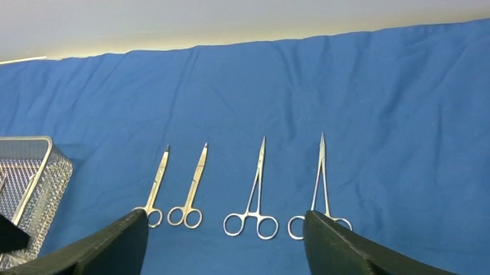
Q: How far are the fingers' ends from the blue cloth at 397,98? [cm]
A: ~41.1 cm
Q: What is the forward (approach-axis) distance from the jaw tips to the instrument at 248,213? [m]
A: ~0.152 m
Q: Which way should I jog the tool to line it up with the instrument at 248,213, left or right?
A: right
